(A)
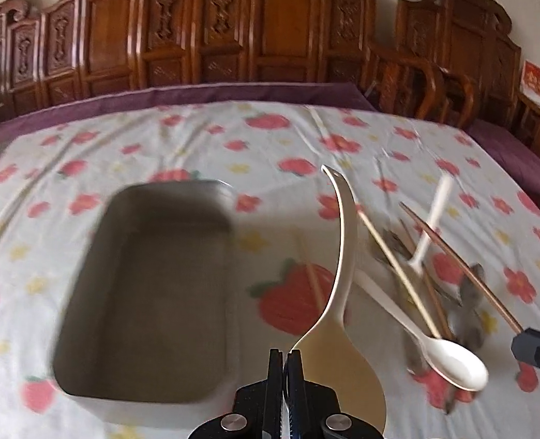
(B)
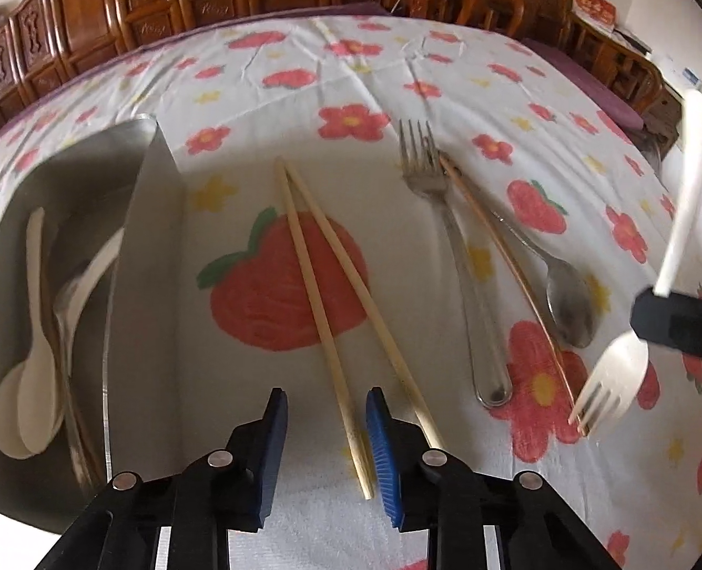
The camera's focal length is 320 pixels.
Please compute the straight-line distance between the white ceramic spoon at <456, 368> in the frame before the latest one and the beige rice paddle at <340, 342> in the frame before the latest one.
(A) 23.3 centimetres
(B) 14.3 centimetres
(B) 14.3 centimetres
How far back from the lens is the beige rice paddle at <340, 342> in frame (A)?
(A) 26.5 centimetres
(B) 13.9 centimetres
(B) 13.9 centimetres
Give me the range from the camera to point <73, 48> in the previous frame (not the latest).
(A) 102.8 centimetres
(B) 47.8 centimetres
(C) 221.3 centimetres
(A) 102.8 centimetres
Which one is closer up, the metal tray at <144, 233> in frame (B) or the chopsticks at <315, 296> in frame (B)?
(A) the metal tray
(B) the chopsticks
(A) the metal tray
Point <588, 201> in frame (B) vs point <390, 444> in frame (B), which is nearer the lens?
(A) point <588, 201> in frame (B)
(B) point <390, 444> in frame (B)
(B) point <390, 444> in frame (B)
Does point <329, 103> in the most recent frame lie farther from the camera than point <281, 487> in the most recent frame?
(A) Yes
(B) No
(A) Yes
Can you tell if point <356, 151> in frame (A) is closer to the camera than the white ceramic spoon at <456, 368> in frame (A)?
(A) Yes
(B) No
(B) No
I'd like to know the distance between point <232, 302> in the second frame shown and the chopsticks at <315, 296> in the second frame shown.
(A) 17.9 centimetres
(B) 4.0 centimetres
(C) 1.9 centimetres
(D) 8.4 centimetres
(B) 4.0 centimetres
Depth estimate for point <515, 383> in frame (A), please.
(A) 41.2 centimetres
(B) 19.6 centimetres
(B) 19.6 centimetres
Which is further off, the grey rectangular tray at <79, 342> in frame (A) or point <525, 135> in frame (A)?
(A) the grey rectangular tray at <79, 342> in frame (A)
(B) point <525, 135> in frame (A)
(B) point <525, 135> in frame (A)
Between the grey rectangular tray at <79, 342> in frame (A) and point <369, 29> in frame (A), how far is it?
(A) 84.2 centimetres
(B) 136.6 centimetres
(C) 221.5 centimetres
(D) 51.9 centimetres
(B) 136.6 centimetres
